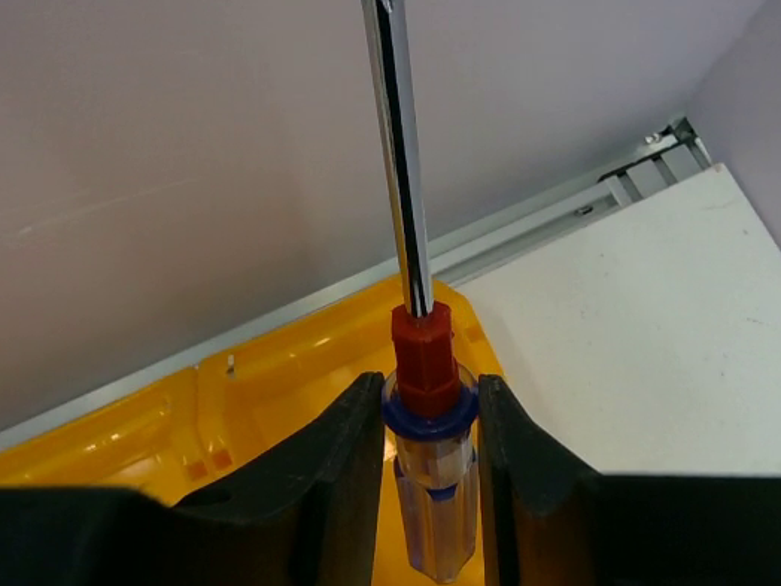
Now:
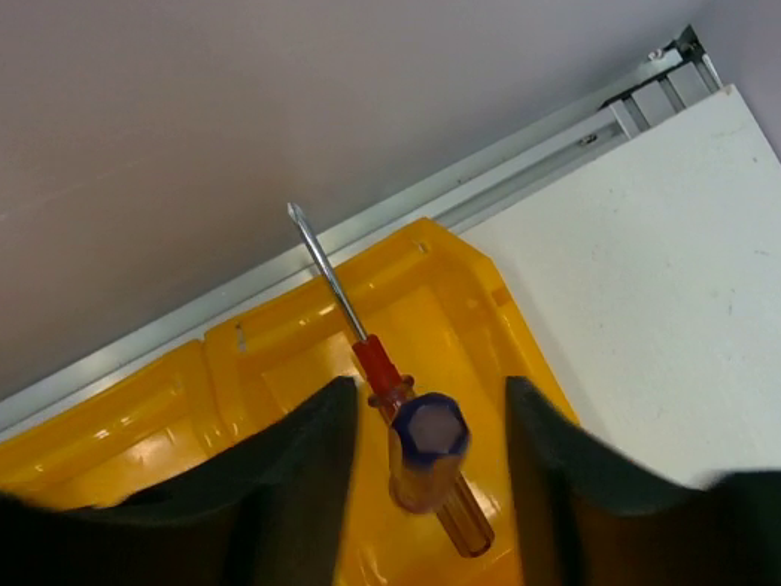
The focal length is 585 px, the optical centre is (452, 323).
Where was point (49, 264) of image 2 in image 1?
[63, 282]
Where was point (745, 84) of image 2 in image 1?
[735, 163]
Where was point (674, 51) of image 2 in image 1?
[671, 136]
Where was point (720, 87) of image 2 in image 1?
[711, 165]
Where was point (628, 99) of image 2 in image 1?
[623, 175]
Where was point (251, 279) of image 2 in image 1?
[256, 324]
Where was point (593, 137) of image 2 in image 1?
[589, 209]
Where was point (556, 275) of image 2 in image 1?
[546, 332]
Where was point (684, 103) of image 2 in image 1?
[677, 178]
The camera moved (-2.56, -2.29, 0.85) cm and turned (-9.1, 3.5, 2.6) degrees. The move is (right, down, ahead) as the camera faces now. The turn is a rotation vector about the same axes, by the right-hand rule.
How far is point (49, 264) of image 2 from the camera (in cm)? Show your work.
Same point in image 1: (63, 282)
Lens distortion: small
Corrected for the turn = (63, 282) rotated by (9.1, -3.5, -2.6) degrees = (-4, 203)
Parallax in y = 203 - 264 = -61 px
Pixels from centre = 203 - 323 = -120 px
Depth = (focal length × move down - pixels from centre × move ahead) / parallax = (585 × (-2.29) - (-120) × 0.85) / (-61) = (-1339.65 - (-102)) / (-61) = -1237.65 / (-61) = 20.3 cm
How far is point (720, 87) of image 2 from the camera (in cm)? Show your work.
Same point in image 1: (711, 165)
Lens distortion: small
Corrected for the turn = (711, 165) rotated by (9.1, -3.5, -2.6) degrees = (673, 54)
Parallax in x = 673 - 720 = -47 px
Pixels from centre = 673 - 452 = 221 px
Depth = (focal length × move right - pixels from centre × move ahead) / parallax = (585 × (-2.56) - 221 × 0.85) / (-47) = (-1497.6 - 187.85) / (-47) = -1685.45 / (-47) = 35.9 cm
